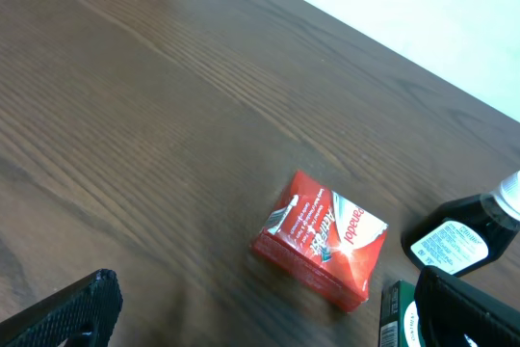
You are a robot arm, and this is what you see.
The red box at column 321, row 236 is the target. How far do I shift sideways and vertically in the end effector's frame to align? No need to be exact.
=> 4 cm to the right; 6 cm down
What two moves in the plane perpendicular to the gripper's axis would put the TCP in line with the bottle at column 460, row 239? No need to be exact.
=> 15 cm to the right; 7 cm down
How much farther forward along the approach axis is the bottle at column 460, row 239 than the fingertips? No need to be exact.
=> 12 cm
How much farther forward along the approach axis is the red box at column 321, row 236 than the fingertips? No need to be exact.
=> 11 cm
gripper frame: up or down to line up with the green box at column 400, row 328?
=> down
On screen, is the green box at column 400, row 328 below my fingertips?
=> yes
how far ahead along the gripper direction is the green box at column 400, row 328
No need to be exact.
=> 7 cm
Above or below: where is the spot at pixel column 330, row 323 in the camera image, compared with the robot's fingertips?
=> below
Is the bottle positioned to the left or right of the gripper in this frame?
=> right
